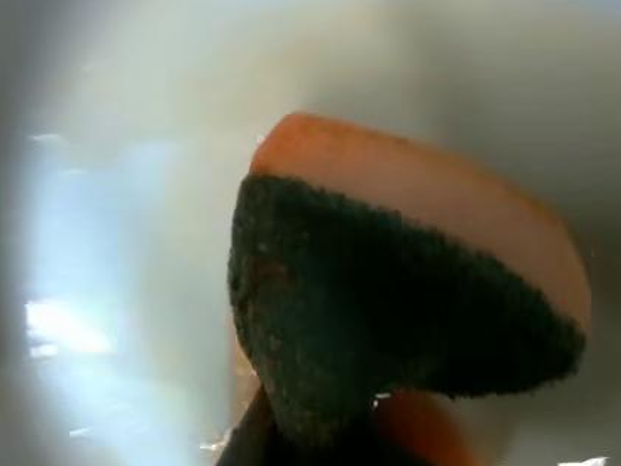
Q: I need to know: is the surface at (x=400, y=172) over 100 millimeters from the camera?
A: Nope.
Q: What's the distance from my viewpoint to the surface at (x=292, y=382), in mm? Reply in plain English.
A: The estimated depth of the surface at (x=292, y=382) from the camera is 72 millimeters.
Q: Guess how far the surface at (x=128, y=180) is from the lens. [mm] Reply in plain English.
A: The surface at (x=128, y=180) appears at a camera distance of 92 millimeters.
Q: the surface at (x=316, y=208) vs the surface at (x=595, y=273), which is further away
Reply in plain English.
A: Checking the surface at (x=316, y=208) against the surface at (x=595, y=273), the farther from the camera turns out to be the surface at (x=595, y=273).
